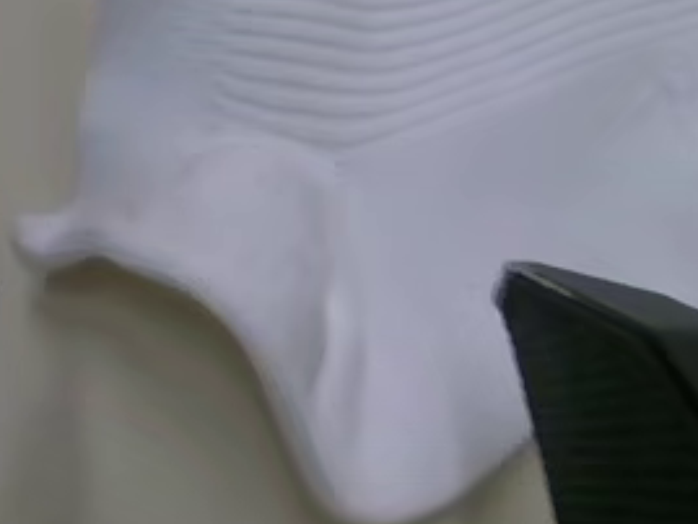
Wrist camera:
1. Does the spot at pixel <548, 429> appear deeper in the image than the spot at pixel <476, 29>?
no
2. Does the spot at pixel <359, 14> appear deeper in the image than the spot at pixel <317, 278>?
yes
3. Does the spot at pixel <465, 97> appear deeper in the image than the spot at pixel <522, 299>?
yes
